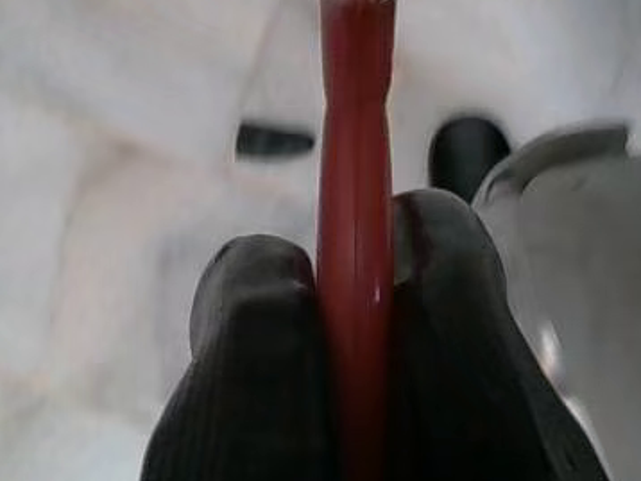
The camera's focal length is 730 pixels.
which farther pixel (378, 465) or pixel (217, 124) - pixel (217, 124)
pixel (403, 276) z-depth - 7.7 cm
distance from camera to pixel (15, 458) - 73.2 cm
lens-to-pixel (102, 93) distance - 63.6 cm
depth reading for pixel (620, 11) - 57.5 cm
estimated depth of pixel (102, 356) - 70.1 cm
